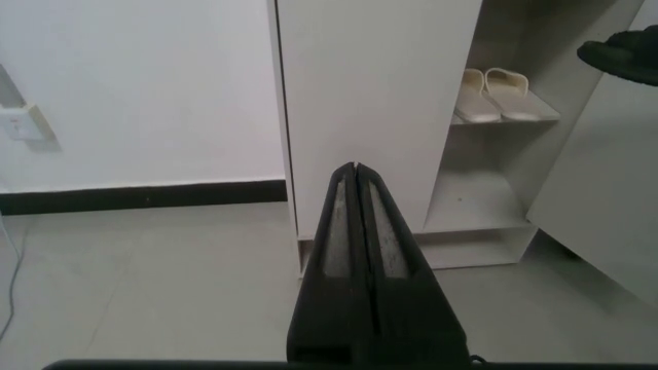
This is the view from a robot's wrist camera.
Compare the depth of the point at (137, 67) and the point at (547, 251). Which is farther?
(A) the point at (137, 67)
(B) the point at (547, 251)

B

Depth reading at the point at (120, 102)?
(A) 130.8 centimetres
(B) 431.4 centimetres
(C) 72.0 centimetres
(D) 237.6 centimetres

C

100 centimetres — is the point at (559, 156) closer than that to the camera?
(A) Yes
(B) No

A

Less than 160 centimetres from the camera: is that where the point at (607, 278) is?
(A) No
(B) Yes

B

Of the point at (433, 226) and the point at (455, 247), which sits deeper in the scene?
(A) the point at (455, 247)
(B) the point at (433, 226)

A

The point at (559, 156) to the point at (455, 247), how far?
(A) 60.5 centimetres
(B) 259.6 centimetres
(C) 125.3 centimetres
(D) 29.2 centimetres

D

